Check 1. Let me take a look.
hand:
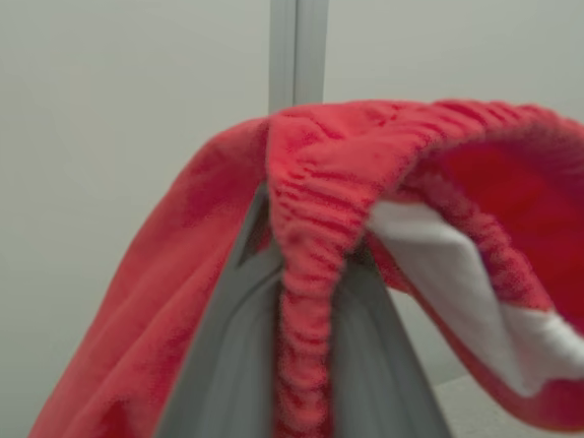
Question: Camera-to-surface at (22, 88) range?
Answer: Around 36.3 cm

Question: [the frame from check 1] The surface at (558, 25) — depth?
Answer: Around 52.4 cm

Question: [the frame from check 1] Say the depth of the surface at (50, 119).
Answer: Around 38.0 cm

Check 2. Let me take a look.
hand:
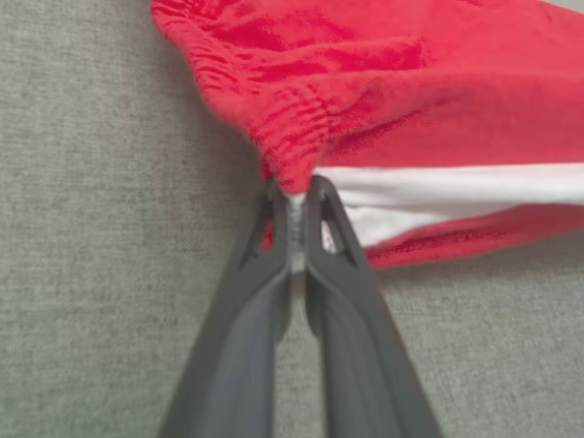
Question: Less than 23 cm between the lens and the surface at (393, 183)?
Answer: Yep

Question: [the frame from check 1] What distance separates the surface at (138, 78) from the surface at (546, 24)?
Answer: Around 44.0 cm

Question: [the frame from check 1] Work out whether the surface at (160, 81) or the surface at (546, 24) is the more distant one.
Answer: The surface at (546, 24)

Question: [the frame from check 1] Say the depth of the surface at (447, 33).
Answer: Around 48.4 cm

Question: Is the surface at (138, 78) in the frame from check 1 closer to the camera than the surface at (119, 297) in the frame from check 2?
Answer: Nope

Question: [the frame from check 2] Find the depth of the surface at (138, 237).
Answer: Around 13.4 cm

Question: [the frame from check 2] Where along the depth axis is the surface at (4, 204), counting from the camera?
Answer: Around 12.4 cm

